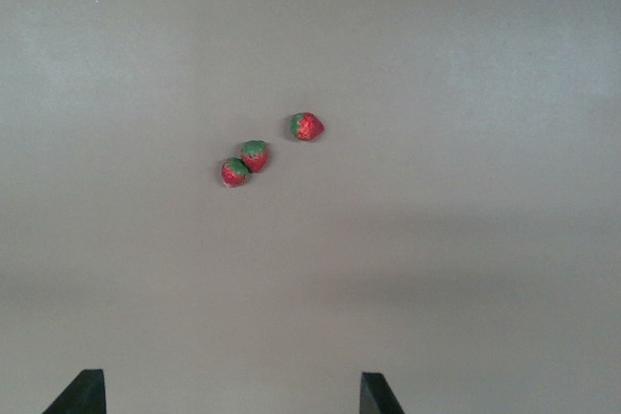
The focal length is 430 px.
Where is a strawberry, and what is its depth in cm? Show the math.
Position in the image: (254, 151)
Opposite edges: (255, 140), (255, 172)
Apparent size = 172 - 140 = 32 px
Physical size ≈ 3.8 cm
Depth = focal length · physical size / apparent size = 430 · 3.8 / 32 = 51.1 cm
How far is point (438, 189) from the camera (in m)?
0.533
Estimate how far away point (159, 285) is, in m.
0.558
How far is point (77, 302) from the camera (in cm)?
56.1
